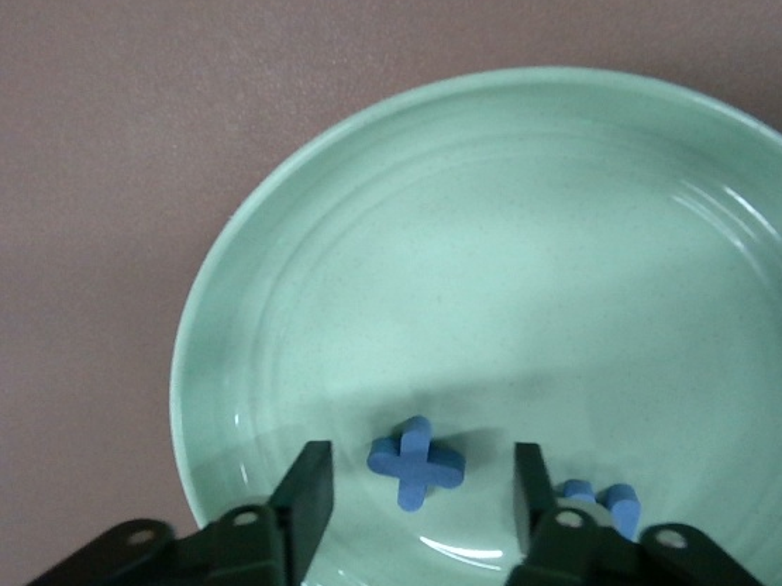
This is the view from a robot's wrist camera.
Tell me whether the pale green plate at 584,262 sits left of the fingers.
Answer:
no
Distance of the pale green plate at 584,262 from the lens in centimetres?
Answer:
15 cm
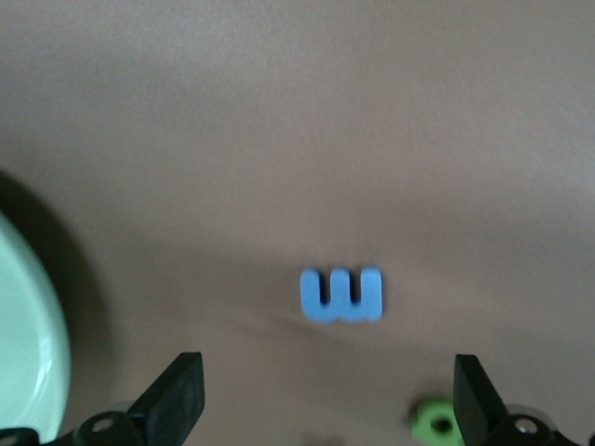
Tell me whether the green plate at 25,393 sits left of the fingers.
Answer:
yes
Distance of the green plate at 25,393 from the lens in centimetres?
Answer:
21 cm
